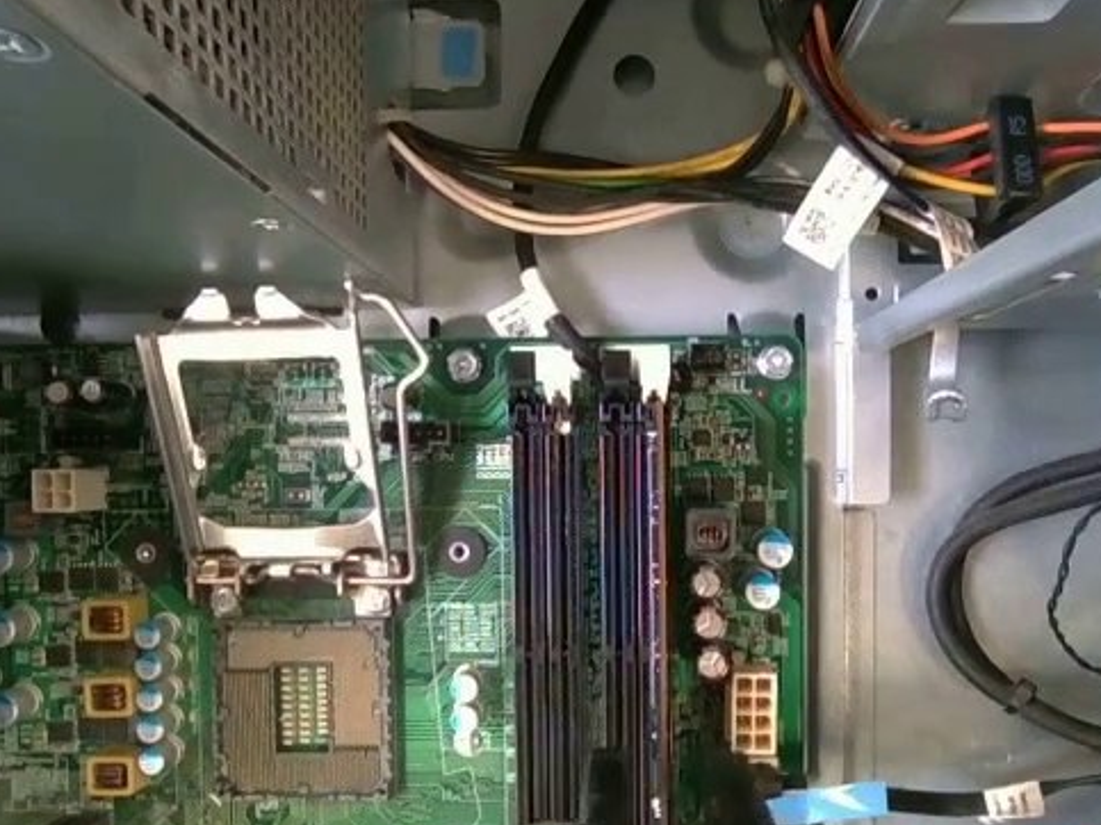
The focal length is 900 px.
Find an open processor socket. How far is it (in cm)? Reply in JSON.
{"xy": [304, 709], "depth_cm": 21.3}
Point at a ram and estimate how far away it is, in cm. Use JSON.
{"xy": [614, 605], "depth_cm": 20.4}
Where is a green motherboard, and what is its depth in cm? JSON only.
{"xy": [14, 696], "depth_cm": 20.9}
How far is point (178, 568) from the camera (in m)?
0.213
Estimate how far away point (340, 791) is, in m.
0.213
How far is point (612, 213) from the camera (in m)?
0.211
